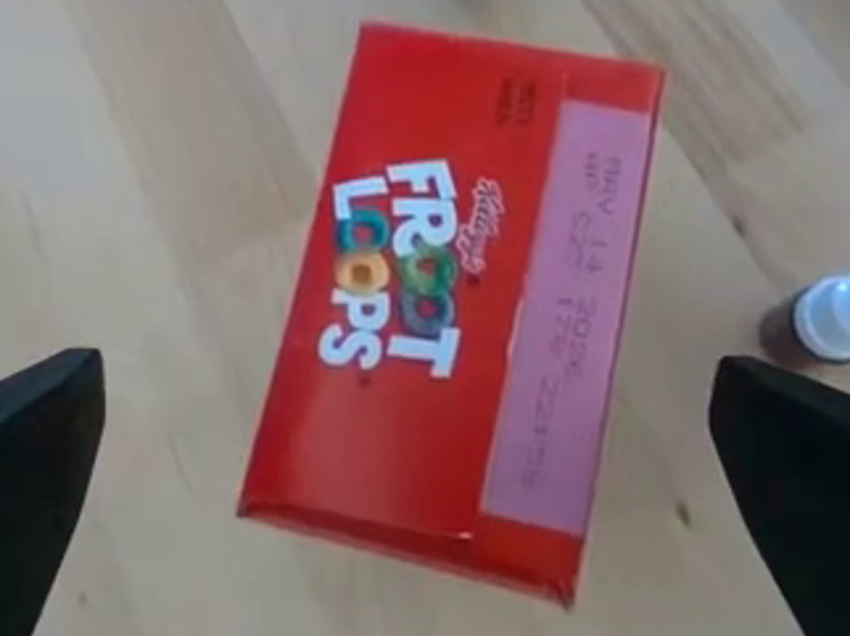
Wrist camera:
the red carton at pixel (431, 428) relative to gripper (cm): right: 0.3, down: 0.2 and back: 0.7
